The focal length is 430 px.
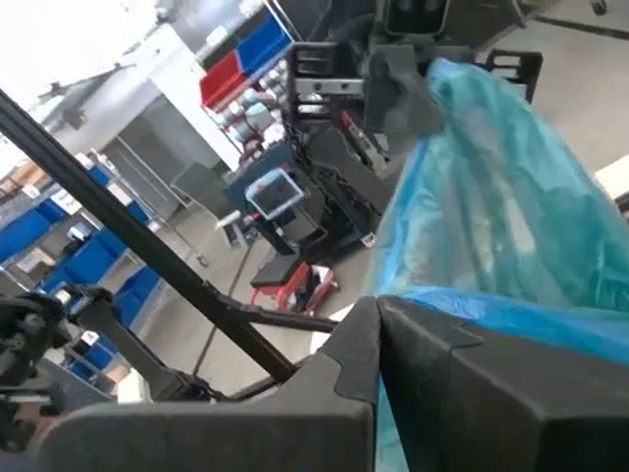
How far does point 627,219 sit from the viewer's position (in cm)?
60.0

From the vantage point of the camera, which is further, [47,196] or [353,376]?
[47,196]

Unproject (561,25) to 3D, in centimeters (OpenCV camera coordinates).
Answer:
(209.7, -178.4, 348.2)

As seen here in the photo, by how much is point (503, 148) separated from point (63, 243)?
4217mm

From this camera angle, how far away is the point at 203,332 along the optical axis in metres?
3.559

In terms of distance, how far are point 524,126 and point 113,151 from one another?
5148 millimetres

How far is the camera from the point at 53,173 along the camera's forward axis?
0.628 meters

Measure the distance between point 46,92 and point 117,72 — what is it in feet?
2.380

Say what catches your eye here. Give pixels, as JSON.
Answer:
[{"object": "stretched bag", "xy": [516, 236]}]

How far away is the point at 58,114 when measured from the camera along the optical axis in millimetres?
4657

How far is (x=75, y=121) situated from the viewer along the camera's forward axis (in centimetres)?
469.3

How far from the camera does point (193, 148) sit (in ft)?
15.879

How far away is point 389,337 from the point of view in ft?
0.264

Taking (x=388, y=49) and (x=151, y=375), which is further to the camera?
(x=151, y=375)

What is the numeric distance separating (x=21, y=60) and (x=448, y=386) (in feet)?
17.088

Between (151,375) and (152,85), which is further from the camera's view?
(152,85)

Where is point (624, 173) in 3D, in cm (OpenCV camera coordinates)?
(52.4, -10.5, 68.8)

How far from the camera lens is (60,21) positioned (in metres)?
4.069
